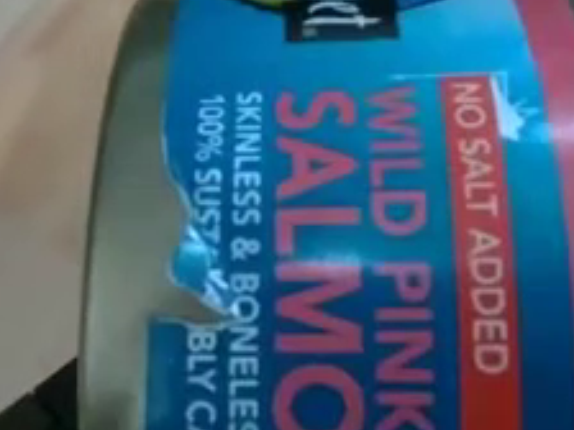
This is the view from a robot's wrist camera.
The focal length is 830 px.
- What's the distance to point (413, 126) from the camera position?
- 6.2 centimeters.
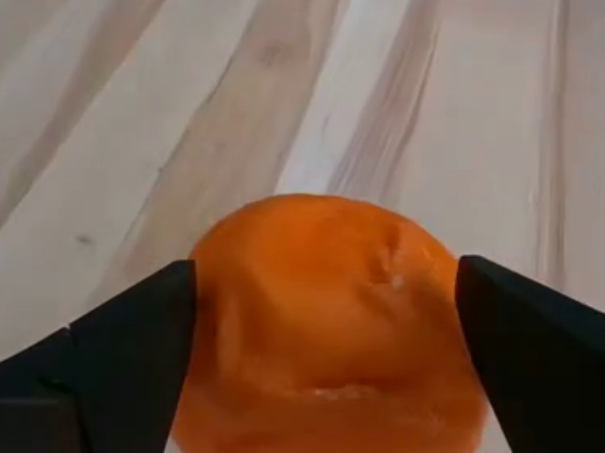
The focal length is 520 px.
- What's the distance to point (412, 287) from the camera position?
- 10.9 centimeters.
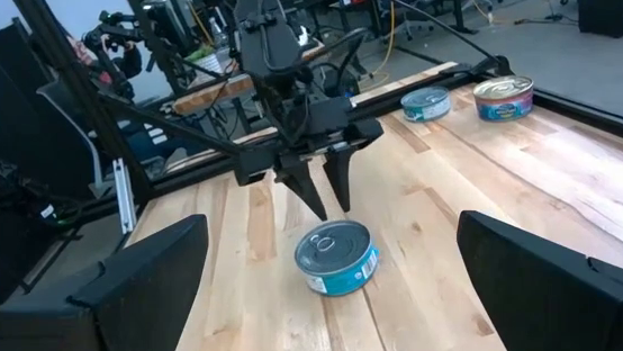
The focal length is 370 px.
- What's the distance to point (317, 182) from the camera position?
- 60.4 centimeters.
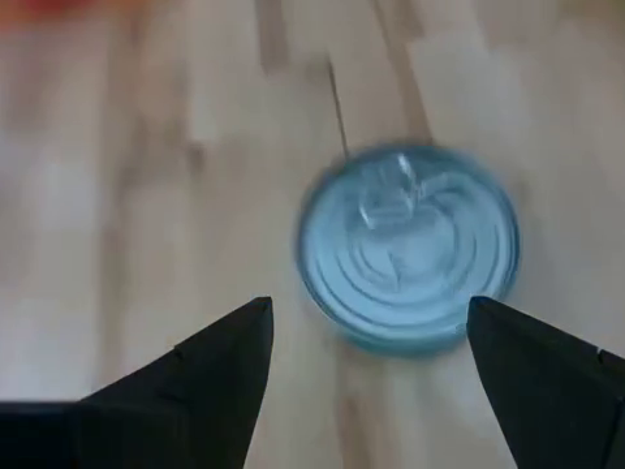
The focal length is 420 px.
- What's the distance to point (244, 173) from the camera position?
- 22.7 centimeters.
